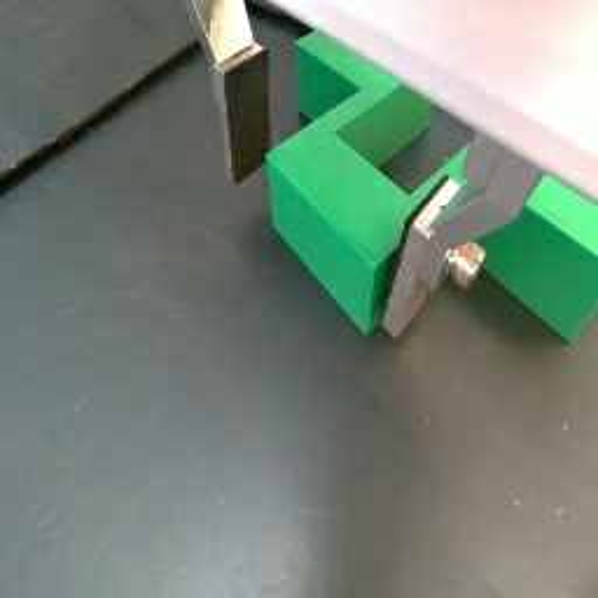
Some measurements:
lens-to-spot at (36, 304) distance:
16.0 cm
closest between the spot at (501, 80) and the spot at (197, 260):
the spot at (501, 80)
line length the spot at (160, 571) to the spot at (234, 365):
5.5 cm
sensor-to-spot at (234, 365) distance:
13.9 cm
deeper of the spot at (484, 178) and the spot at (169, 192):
the spot at (169, 192)
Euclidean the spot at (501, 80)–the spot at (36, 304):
18.0 cm
